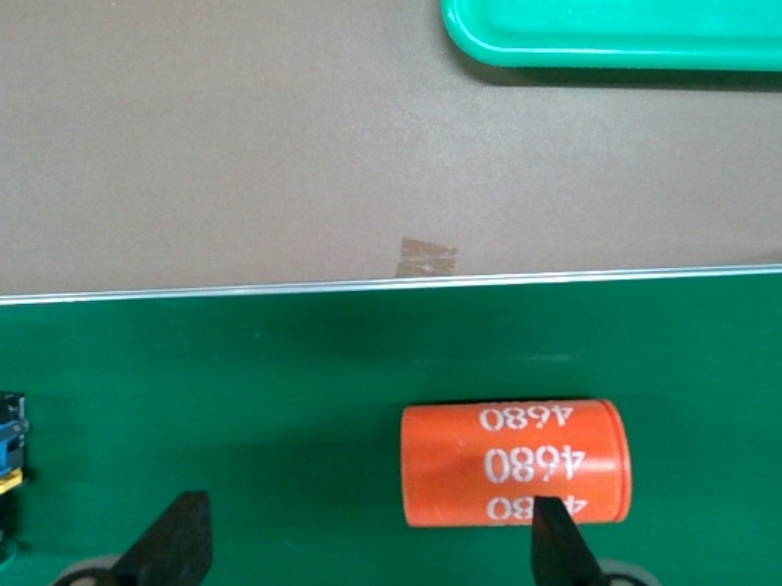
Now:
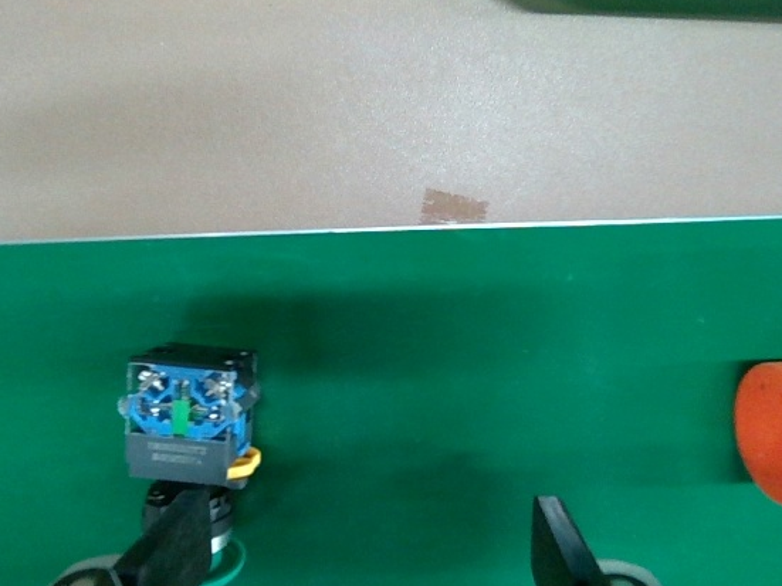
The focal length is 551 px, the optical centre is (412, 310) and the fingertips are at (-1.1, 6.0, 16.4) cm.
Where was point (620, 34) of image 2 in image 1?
[569, 103]
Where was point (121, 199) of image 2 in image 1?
[144, 251]
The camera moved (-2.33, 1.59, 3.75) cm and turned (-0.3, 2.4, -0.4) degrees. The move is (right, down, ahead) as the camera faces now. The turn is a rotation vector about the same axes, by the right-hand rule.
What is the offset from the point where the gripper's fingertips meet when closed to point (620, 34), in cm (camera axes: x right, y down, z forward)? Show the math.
Match in image 1: (569, 103)
Lens distortion: small
With the camera's turn undone = (569, 103) rotated by (0.3, -2.4, 0.4) degrees = (546, 103)
Disparity in x = 546 − 620 = -74 px
Pixels from centre = 546 − 412 = 134 px
Depth = (focal length × move right − pixels from centre × move ahead) ÷ disparity = (551 × (-2.33) − 134 × 3.75) ÷ (-74) = (-1283.83 − 502.5) ÷ (-74) = -1786.33 ÷ (-74) = 24.1 cm
Right of the camera ≈ 9.2 cm
Down from the camera ≈ -12.2 cm
From the fingertips = (right, down, depth) − fingertips = (9.2, -12.2, 24.1) − (-1.1, 6.0, 16.4) = (10.3, -18.2, 7.7) cm
Between the fingers? no
